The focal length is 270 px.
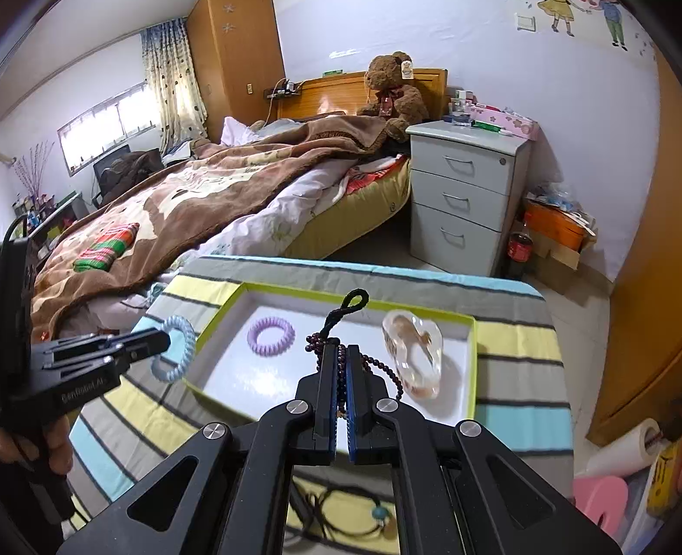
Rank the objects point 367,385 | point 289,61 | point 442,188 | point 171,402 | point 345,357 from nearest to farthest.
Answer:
point 367,385 → point 345,357 → point 171,402 → point 442,188 → point 289,61

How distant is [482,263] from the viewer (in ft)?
3.064

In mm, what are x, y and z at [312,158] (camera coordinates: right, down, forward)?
(-92, -388, 810)

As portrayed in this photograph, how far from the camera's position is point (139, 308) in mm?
477

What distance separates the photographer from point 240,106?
5.557 feet

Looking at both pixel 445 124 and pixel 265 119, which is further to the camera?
pixel 265 119

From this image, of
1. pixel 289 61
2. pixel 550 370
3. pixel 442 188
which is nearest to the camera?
pixel 550 370

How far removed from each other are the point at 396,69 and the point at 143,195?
60.63 inches

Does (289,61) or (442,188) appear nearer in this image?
(442,188)

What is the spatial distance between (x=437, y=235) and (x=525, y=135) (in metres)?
0.580

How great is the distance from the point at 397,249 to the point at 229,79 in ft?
6.010

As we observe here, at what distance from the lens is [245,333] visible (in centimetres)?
30.2

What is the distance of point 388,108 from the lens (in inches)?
37.99

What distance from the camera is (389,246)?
1.248 metres

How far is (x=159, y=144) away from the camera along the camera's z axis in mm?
1925

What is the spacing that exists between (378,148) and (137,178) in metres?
2.057

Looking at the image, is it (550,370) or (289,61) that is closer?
(550,370)

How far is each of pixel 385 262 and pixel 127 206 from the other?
4.892ft

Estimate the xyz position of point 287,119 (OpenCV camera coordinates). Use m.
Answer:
(-0.403, -1.213, 1.759)

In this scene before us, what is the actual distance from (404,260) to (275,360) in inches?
38.49

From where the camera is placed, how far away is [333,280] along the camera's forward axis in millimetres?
359

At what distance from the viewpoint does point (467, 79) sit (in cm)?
90.8

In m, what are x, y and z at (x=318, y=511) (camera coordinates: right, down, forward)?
(-0.017, 0.186, 0.151)
